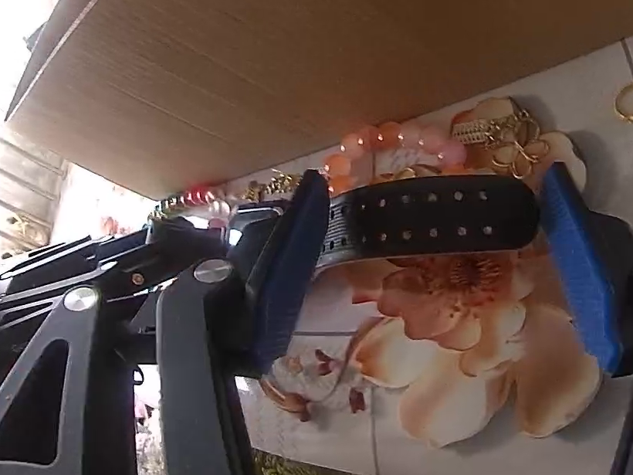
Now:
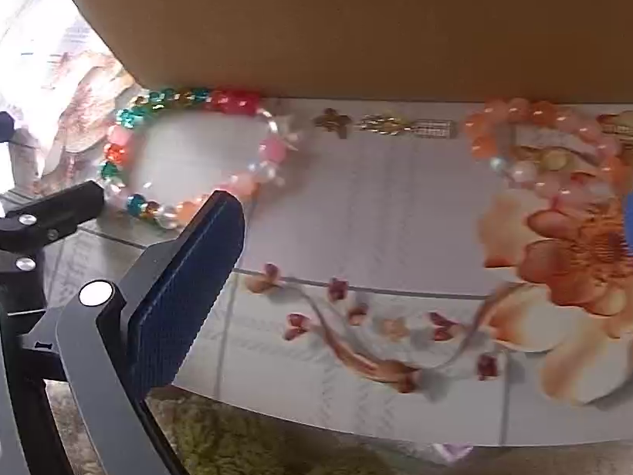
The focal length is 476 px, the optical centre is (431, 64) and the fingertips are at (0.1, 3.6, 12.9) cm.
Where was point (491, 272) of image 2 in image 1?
[358, 308]
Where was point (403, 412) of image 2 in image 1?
[304, 440]
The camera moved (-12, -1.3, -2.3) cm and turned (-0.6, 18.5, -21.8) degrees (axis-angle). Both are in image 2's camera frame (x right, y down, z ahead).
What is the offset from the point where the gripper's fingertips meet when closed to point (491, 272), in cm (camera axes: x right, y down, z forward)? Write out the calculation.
Match in image 1: (358, 308)
Lens distortion: large, but it mostly cancels out here
Without the rotation = (358, 308) rotated by (0.6, -18.5, 21.8) degrees = (88, 254)
Parallax in x = 88 − 491 = -403 px
Pixels from centre = 88 − 431 = -343 px
Depth = (focal length × move right − pixels from centre × move ahead) ÷ parallax = (476 × (-12) − (-343) × (-2.3)) ÷ (-403) = (-5712 − 788.9) ÷ (-403) = -6500.9 ÷ (-403) = 16.1 cm
Right of the camera ≈ 2.2 cm
Down from the camera ≈ 7.6 cm
Offset = (right, down, depth) − fingertips = (2.2, 7.6, 16.1) − (0.1, 3.6, 12.9) = (2.1, 4.0, 3.2) cm
Is that point where the fingertips would close? no
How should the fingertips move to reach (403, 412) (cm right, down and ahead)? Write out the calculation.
Match in image 1: (304, 440)
Lens distortion: too large to triangulate
Estimated depth ≈ 12.3 cm
Right of the camera ≈ -0.9 cm
Down from the camera ≈ 11.2 cm
Offset = (right, down, depth) − fingertips = (-0.9, 11.2, 12.3) − (0.1, 3.6, 12.9) = (-1.0, 7.6, -0.6) cm
Is that point where the fingertips would close? no
